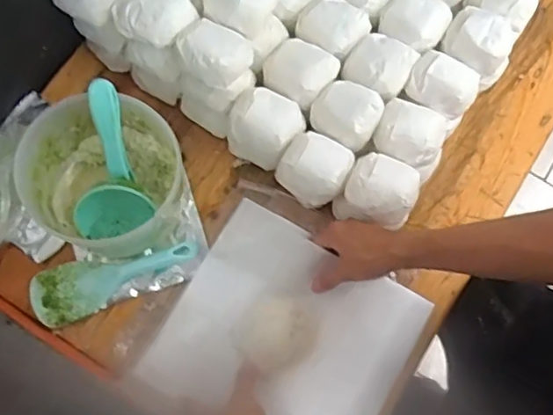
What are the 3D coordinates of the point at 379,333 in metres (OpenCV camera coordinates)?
(0.125, 0.153, 0.696)

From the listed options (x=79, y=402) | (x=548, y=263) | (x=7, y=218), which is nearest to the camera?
(x=548, y=263)

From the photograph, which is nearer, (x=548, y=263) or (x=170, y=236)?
(x=548, y=263)

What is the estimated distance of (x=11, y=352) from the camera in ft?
2.105

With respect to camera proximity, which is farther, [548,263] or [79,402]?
[79,402]

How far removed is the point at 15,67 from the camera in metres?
0.703

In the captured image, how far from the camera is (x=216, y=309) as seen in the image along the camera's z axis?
0.690 meters

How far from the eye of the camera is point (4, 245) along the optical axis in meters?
0.725

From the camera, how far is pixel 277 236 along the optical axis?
0.700m

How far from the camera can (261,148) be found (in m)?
0.685

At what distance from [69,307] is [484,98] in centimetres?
58.7

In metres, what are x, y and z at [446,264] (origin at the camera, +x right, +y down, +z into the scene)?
(0.166, 0.055, 0.556)

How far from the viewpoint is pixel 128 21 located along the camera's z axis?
2.167ft

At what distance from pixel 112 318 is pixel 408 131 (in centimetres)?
41.4

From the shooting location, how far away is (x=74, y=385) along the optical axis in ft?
2.055

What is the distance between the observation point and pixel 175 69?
69.0 cm

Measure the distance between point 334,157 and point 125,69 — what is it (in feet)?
1.008

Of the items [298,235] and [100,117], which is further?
[298,235]

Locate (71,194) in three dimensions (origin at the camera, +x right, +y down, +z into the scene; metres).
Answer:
(-0.251, -0.016, 0.730)

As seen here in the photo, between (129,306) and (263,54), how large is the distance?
13.51 inches

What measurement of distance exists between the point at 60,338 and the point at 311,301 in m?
0.297

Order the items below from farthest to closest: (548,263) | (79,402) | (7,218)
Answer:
(7,218) → (79,402) → (548,263)

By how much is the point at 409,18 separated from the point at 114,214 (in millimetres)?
426
